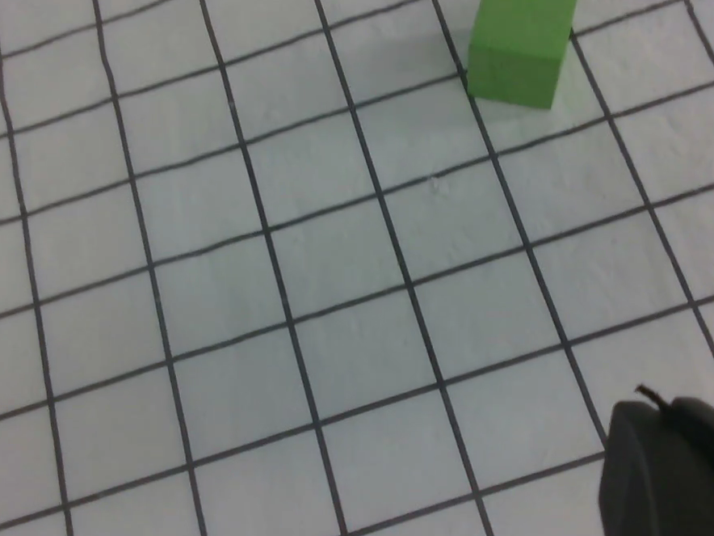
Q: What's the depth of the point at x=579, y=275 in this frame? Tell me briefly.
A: The camera is separated from the point at x=579, y=275 by 26.9cm.
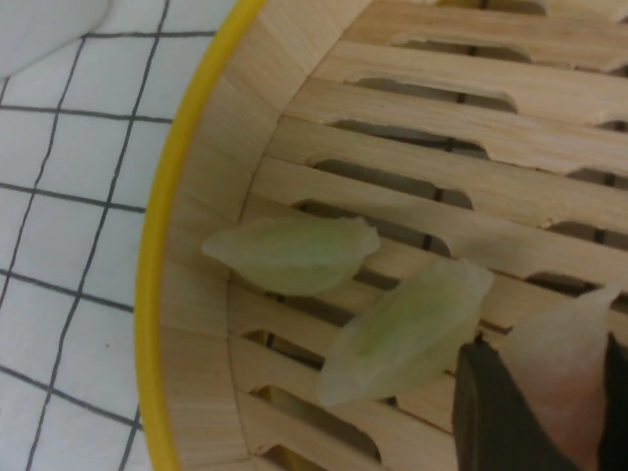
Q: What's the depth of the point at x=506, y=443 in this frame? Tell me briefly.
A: The camera is separated from the point at x=506, y=443 by 8.2cm.
